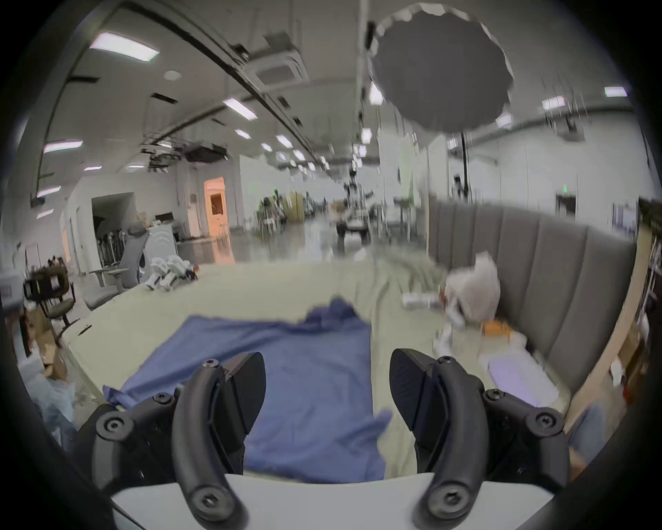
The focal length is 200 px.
Would the spot at column 416, row 223 be farther from the viewpoint than the spot at column 335, row 175?
no

Would the spot at column 212, row 224 be farther from the viewpoint than the spot at column 367, row 237?
yes

Would the spot at column 440, row 344 be farther from the viewpoint than the spot at column 206, row 188?
no

Give me the range from the camera to the spot at column 363, row 173.
6.93 meters

